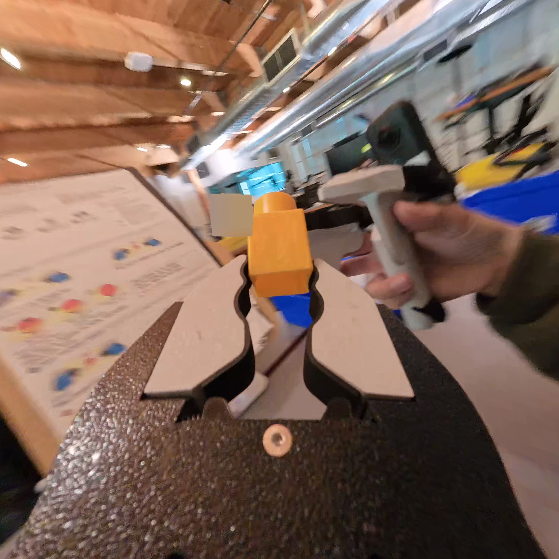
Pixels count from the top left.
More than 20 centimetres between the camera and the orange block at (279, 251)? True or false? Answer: False.
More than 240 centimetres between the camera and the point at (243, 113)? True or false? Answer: True.
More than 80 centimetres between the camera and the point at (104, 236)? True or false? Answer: False.
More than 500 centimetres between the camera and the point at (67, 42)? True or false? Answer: False.
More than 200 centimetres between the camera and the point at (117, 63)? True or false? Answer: True.
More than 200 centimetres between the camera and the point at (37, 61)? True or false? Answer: True.
